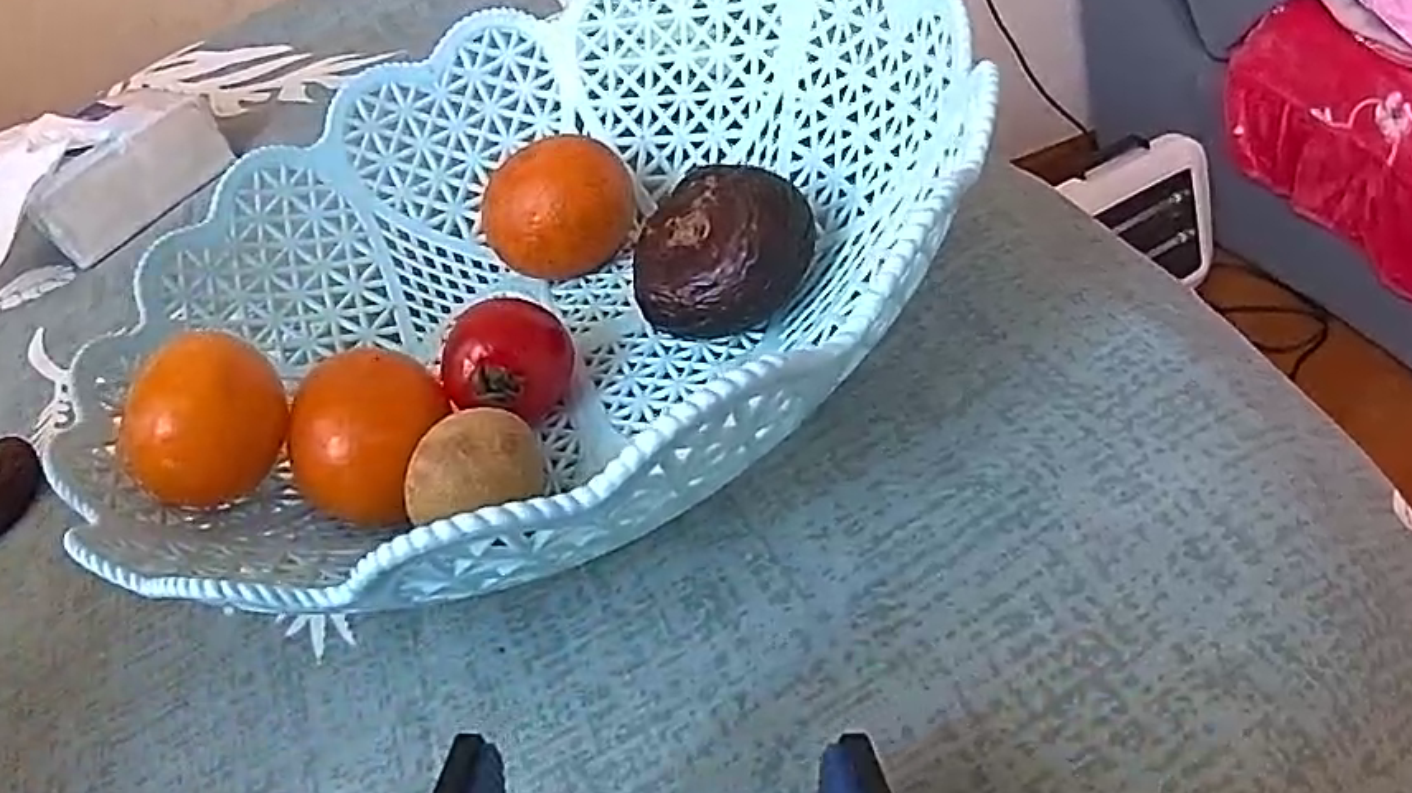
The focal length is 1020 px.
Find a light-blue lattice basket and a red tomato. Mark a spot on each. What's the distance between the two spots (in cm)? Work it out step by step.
Light-blue lattice basket: at (850, 81), depth: about 22.1 cm
Red tomato: at (512, 356), depth: about 20.6 cm
Gap in the image plane: about 10.3 cm
Depth gap = 22.1 - 20.6 = 1.5 cm
Straight-line distance = sqrt(gap in the image plane^2 + depth gap^2) = sqrt(10.3^2 + 1.5^2) = 10.4 cm
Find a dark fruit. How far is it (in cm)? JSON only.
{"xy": [723, 253], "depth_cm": 20.3}
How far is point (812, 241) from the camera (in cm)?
20.6
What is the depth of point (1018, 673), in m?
0.141
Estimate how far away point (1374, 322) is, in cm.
104.1
